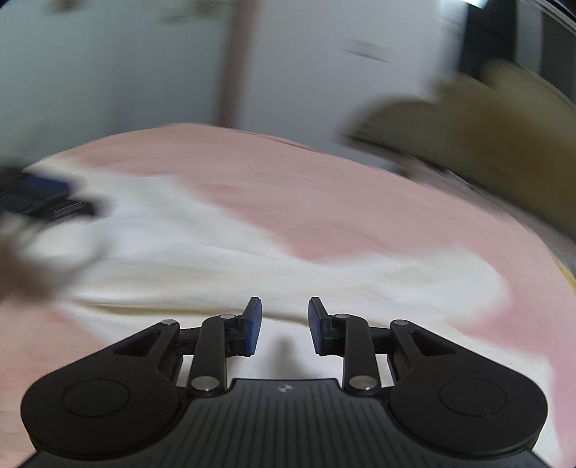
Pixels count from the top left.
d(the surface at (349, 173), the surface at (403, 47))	111 centimetres.
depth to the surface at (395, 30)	104 centimetres.
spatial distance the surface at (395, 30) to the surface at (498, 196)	108 centimetres.
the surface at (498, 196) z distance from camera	113 centimetres.
